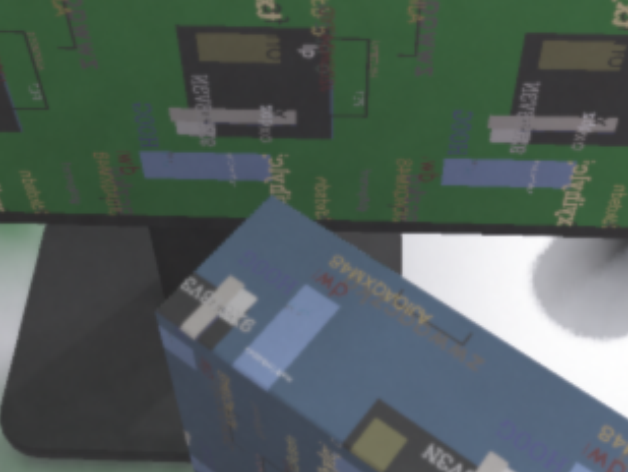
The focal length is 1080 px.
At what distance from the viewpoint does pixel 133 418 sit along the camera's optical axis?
59.3 centimetres

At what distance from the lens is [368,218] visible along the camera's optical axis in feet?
1.761

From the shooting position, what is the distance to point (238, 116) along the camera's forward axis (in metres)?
0.478

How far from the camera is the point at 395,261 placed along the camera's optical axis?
648mm

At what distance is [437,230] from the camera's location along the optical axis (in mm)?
544

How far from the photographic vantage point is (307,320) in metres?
0.326

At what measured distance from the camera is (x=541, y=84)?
45.2 cm

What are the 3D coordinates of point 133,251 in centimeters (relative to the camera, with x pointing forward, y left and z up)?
(65.5, 10.9, -0.9)

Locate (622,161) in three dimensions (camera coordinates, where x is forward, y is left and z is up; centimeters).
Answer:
(49.2, -14.2, 3.4)

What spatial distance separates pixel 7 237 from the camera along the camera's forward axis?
26.55 inches

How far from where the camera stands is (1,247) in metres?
0.670

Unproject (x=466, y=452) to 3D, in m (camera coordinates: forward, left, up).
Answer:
(0.302, -0.042, -0.059)
